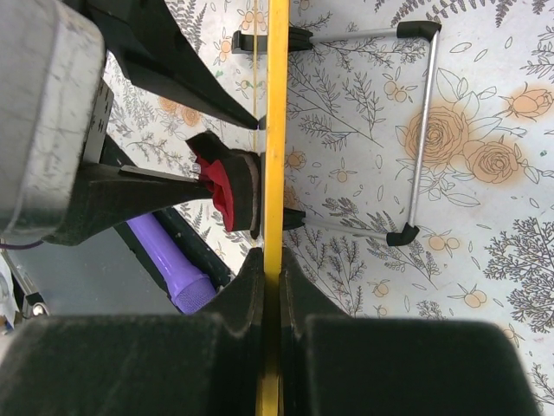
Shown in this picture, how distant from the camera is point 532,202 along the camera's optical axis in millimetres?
214

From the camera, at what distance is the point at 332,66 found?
27.2cm

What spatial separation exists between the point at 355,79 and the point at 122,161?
13.70 inches

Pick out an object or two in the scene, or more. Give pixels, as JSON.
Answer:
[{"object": "thin wire stand", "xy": [422, 131]}]

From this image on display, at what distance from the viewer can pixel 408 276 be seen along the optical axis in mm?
269

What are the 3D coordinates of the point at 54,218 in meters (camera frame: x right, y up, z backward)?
(-0.062, -0.002, -0.093)

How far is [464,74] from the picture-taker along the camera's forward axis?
22.2 cm

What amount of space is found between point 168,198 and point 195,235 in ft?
0.846

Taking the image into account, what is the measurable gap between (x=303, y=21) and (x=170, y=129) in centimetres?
20.0

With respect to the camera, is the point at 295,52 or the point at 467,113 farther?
the point at 295,52

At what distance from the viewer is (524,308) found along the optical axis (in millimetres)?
228

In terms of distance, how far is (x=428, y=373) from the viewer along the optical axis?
0.101 ft

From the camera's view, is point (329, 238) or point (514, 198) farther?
point (329, 238)

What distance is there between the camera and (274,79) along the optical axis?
0.319 ft

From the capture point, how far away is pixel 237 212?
154 millimetres

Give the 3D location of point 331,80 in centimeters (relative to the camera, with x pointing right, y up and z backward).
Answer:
(4.4, 10.7, -27.5)

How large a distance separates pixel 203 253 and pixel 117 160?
0.647ft

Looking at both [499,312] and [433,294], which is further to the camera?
[433,294]
